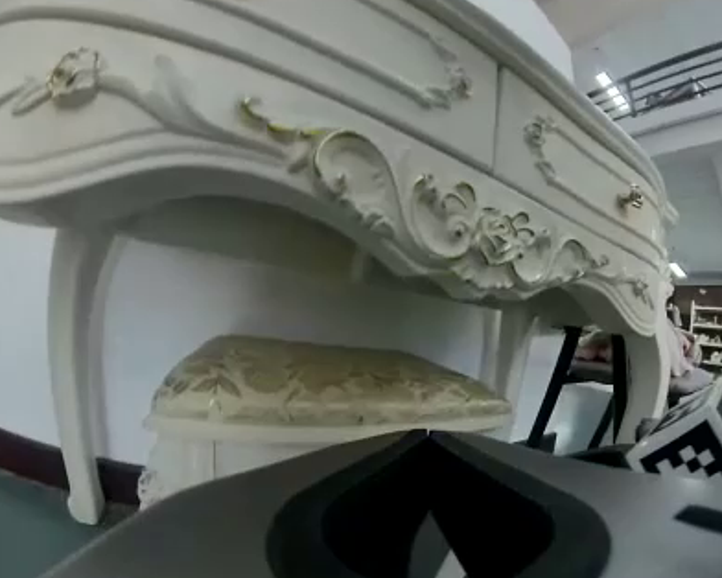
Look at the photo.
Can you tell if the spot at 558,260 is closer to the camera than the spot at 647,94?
Yes
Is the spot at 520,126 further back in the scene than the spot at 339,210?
Yes
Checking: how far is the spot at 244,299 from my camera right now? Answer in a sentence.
The depth is 480 millimeters.
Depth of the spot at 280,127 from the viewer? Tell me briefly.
Approximately 126 millimeters.
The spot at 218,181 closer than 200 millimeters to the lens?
Yes
